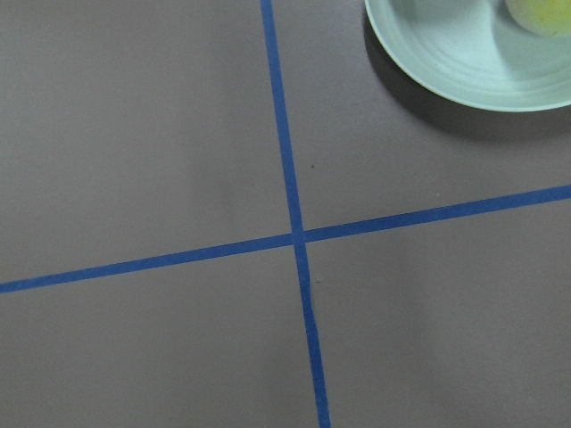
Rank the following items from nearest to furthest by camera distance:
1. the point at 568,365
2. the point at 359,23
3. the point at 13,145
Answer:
the point at 568,365 → the point at 359,23 → the point at 13,145

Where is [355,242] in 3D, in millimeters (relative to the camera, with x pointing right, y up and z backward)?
(57, -24, -338)

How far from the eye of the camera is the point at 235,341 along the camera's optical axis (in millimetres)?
357

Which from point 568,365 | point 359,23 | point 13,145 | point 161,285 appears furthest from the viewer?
point 13,145

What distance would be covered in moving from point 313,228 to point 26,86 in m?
0.333

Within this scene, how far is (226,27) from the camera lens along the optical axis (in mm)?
375

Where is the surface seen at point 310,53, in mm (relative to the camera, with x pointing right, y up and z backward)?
(22, 137, -355)

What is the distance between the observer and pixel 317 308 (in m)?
0.342

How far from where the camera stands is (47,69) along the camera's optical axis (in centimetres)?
41.7

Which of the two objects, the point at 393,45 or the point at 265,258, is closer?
the point at 393,45

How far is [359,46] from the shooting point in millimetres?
346

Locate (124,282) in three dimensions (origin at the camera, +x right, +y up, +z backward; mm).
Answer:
(-151, -65, -384)

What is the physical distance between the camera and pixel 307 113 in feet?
1.158

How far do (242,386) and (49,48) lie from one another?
15.05 inches

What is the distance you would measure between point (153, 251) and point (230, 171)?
103 mm

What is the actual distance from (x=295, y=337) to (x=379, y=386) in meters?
0.077

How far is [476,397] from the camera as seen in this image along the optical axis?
12.27 inches

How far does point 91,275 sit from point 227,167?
169 mm

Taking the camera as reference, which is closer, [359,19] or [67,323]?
[359,19]

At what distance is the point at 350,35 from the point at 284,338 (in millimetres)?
262

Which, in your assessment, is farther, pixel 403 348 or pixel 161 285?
pixel 161 285

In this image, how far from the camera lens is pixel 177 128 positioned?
380 mm

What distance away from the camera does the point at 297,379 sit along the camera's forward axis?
0.343 metres
